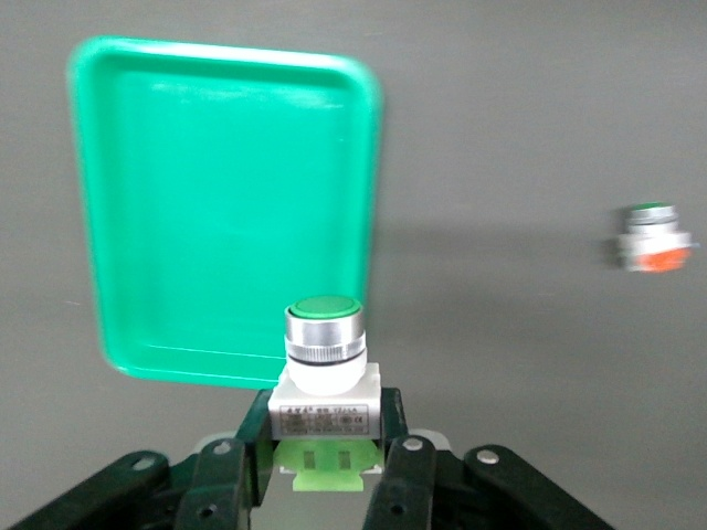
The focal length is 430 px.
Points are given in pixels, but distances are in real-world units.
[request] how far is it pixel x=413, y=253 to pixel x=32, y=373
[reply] Roughly 459 mm
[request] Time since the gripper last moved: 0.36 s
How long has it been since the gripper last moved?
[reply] 0.36 s
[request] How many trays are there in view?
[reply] one
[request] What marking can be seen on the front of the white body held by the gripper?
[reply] a printed label with dark text
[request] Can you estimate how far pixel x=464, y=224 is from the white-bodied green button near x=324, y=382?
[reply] Roughly 316 mm
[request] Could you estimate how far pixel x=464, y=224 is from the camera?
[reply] Roughly 425 mm
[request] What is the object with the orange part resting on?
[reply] the grey surface
